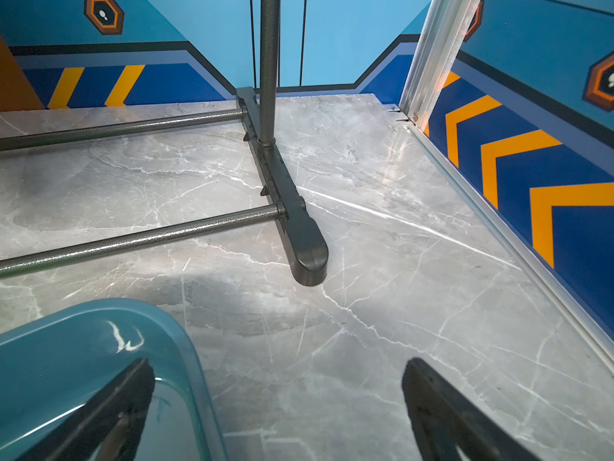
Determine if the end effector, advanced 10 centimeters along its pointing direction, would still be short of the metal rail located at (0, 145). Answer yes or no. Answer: yes
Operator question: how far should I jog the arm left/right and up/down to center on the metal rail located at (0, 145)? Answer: Correction is 34.1 centimeters left and 2.9 centimeters up.
